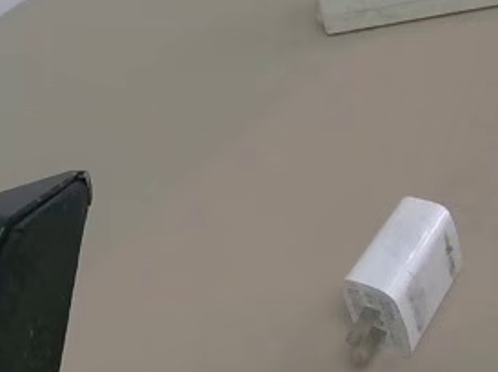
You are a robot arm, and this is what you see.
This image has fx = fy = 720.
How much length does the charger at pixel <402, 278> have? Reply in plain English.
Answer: The longest side of the charger at pixel <402, 278> is approximately 6.5cm.
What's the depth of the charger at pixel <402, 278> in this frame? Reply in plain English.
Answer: In camera coordinates, the charger at pixel <402, 278> has a depth of 24.3cm.
